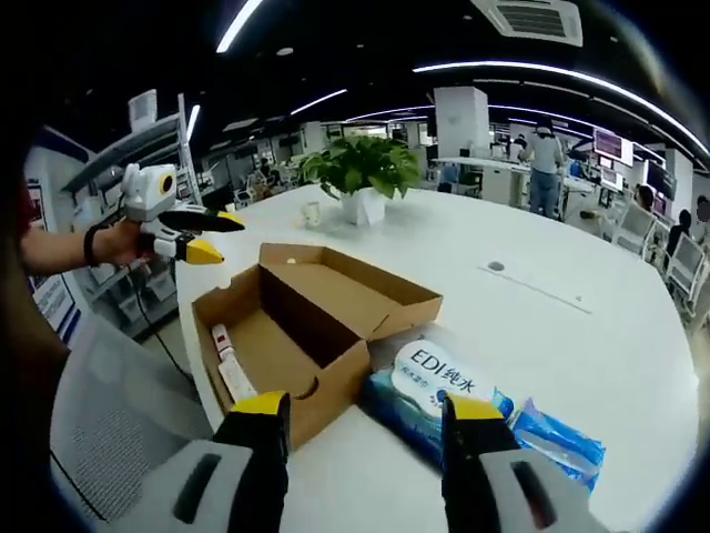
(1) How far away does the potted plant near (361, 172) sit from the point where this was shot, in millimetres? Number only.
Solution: 620
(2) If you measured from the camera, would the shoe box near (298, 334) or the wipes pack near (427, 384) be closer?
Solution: wipes pack
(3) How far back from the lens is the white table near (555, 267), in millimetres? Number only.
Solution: 443
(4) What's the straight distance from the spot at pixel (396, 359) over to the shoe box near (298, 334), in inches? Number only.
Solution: 7.1
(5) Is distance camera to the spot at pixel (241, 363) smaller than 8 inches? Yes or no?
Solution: no
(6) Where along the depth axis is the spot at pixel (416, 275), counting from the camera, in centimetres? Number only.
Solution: 47.6
